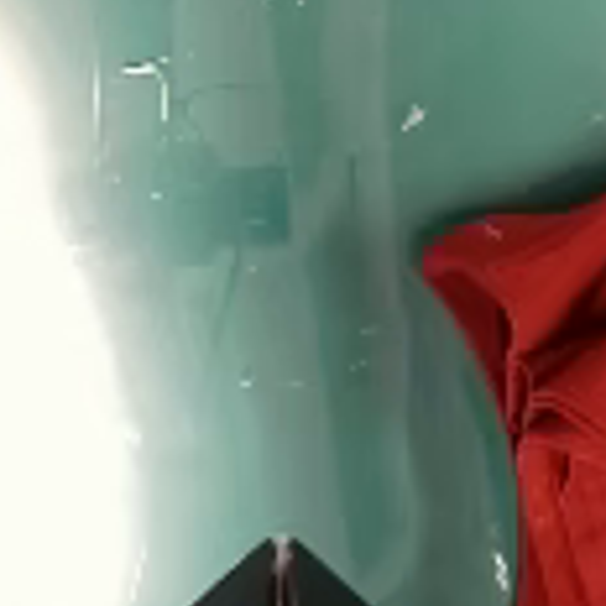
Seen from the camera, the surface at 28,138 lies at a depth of 34.1 cm.
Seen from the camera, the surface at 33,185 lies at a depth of 34.4 cm.
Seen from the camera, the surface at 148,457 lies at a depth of 36.7 cm.
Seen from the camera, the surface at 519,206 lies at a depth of 36.1 cm.
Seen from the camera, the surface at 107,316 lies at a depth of 35.5 cm.
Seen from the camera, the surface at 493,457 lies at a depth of 38.1 cm.
